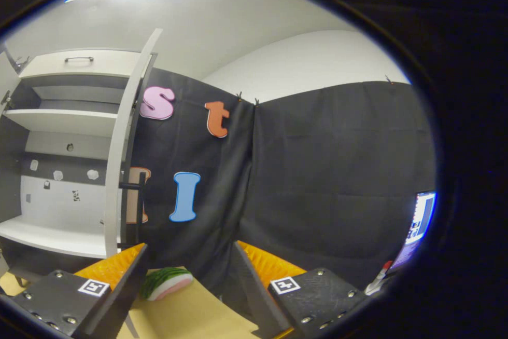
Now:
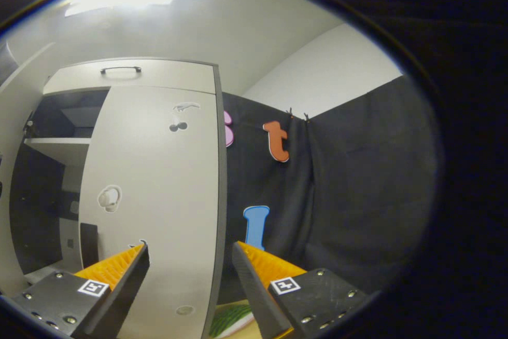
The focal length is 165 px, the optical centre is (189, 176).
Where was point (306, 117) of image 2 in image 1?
[256, 102]
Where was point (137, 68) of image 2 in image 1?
[90, 58]
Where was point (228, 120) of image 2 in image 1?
[169, 97]
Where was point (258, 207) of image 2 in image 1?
[189, 173]
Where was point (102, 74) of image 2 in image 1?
[65, 62]
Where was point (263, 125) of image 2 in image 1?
[205, 104]
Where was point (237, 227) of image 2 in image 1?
[167, 190]
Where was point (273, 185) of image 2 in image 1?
[206, 157]
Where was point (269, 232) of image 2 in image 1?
[200, 199]
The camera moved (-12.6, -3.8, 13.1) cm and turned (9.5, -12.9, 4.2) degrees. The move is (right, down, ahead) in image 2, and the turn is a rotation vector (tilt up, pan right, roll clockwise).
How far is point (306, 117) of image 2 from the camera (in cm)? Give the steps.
Match in image 1: (256, 102)
Lens distortion: too large to triangulate
Depth by eye ≈ 89.2 cm
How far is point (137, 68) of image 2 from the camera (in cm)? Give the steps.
Match in image 1: (90, 58)
Lens distortion: too large to triangulate
Depth by eye ≈ 32.0 cm
